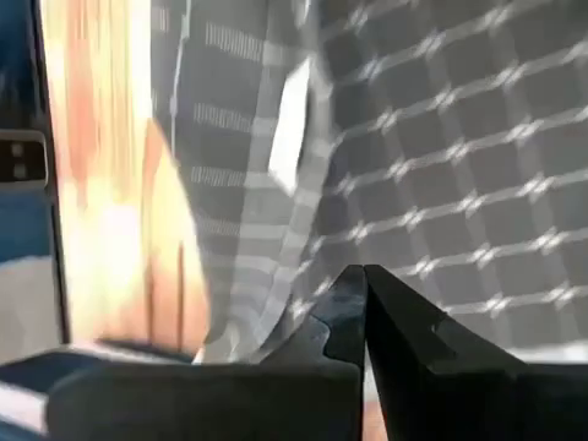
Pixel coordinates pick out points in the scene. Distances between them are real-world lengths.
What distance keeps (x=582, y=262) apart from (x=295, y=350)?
7.33 inches

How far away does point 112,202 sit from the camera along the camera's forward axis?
34.3cm

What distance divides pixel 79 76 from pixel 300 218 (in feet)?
0.747

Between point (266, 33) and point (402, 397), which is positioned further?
point (266, 33)

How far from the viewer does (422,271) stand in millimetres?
219

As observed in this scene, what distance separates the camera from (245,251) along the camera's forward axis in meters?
0.261

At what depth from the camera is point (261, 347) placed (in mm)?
273

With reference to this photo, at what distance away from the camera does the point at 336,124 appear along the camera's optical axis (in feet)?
0.759

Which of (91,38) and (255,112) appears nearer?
(255,112)

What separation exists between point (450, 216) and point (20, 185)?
33.9 centimetres

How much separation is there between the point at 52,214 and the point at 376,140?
1.030ft

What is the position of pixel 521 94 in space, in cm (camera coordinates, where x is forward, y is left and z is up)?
(18.6, -11.2, 6.2)

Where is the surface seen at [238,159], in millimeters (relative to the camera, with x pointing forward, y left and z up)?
(249, 34, 37)

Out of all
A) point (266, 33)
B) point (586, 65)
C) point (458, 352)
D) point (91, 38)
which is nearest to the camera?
point (458, 352)

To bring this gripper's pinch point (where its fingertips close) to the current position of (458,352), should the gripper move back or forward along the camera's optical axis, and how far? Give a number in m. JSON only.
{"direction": "back", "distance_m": 0.049}

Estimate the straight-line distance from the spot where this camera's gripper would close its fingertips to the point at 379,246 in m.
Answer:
0.125

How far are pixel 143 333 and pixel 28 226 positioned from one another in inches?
11.68

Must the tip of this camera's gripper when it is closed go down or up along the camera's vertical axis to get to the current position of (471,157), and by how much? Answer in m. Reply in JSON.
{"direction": "up", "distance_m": 0.052}

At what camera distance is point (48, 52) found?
345 millimetres

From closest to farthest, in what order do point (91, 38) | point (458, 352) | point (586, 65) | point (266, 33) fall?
point (458, 352)
point (586, 65)
point (266, 33)
point (91, 38)

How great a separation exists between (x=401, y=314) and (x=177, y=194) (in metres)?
0.260

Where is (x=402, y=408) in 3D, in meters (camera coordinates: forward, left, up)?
(0.072, -0.020, -0.035)

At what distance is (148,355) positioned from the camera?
1.102ft

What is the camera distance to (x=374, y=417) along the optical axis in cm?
24.9

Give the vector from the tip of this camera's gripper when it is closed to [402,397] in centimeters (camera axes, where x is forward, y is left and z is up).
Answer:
(-3.7, 0.0, -1.4)

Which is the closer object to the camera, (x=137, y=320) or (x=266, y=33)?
(x=266, y=33)

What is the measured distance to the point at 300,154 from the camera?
0.801 ft
